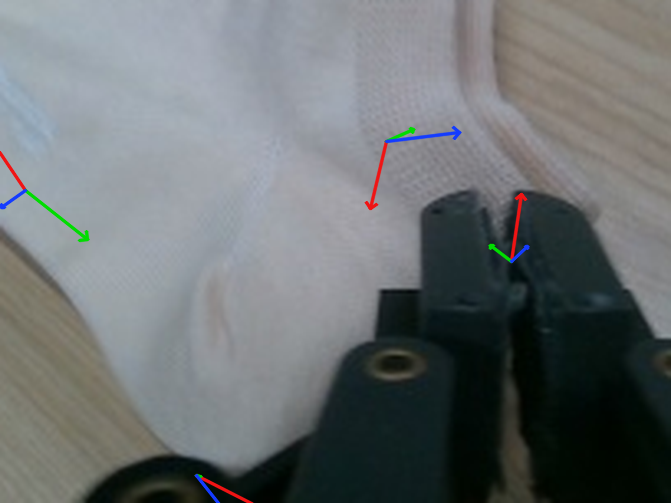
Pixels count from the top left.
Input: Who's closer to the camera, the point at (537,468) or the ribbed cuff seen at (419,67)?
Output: The point at (537,468) is nearer.
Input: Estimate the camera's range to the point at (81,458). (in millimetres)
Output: About 127 millimeters from the camera.
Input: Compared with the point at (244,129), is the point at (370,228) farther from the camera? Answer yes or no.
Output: No
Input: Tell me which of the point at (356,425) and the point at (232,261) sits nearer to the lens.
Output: That would be the point at (356,425).
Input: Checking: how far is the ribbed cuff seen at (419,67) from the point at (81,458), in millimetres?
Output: That's roughly 86 millimeters.
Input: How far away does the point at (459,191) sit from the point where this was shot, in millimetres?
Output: Around 104 millimeters.
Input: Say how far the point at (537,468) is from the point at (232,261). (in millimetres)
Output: approx 57 millimeters
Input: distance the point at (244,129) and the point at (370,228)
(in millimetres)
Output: Looks like 36 millimeters.
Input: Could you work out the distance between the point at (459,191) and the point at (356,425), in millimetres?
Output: Close to 50 millimeters.
